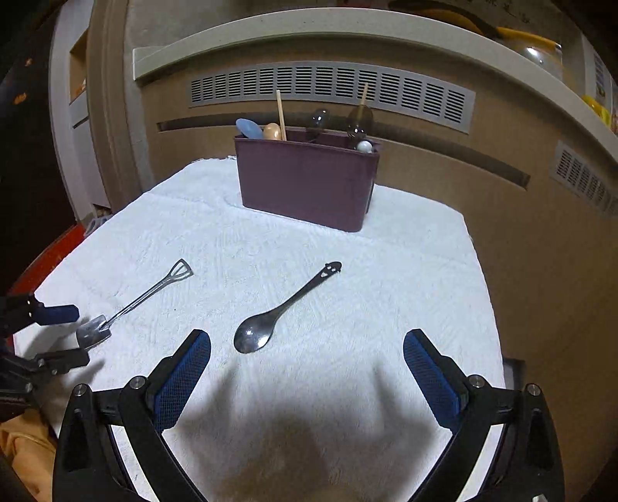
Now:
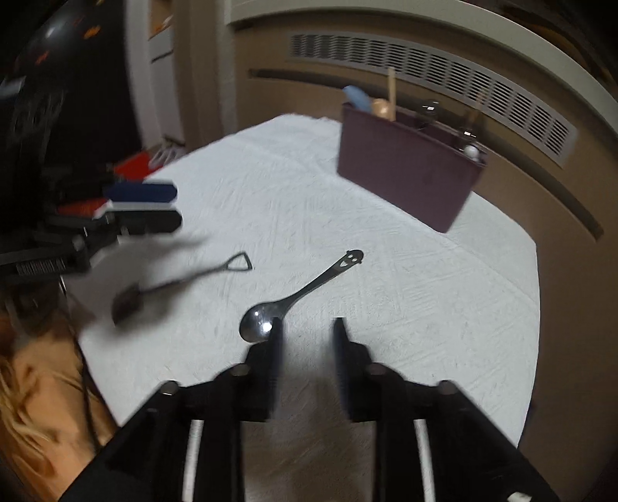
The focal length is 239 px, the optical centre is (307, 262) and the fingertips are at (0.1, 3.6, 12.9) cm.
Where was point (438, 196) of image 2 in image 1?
[341, 198]
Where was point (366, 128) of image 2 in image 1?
[260, 154]
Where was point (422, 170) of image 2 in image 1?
[320, 178]
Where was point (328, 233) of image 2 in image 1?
[239, 262]
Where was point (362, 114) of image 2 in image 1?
[253, 142]
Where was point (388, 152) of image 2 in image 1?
[281, 171]
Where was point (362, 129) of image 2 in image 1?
[256, 156]
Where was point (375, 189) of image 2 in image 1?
[280, 210]
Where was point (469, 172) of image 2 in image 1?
[364, 165]
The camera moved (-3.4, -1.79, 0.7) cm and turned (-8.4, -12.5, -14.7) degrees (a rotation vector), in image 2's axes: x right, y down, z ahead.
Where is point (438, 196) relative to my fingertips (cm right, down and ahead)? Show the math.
In image 1: (341, 198)
Lens distortion: too large to triangulate
Estimated depth ≈ 23.7 cm
Right of the camera ≈ 15.1 cm
Down from the camera ≈ -7.5 cm
From the fingertips = (right, down, depth) - fingertips = (15.1, -7.5, 23.7) - (0.1, 3.6, 12.9) = (15.0, -11.1, 10.8) cm
Is that point where the fingertips would close? no
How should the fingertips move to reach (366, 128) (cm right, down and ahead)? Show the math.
In image 1: (260, 154)
Lens distortion: too large to triangulate
Estimated depth ≈ 24.5 cm
Right of the camera ≈ 7.0 cm
Down from the camera ≈ -15.9 cm
From the fingertips = (right, down, depth) - fingertips = (7.0, -15.9, 24.5) - (0.1, 3.6, 12.9) = (6.9, -19.5, 11.6) cm
Is that point where the fingertips would close? no
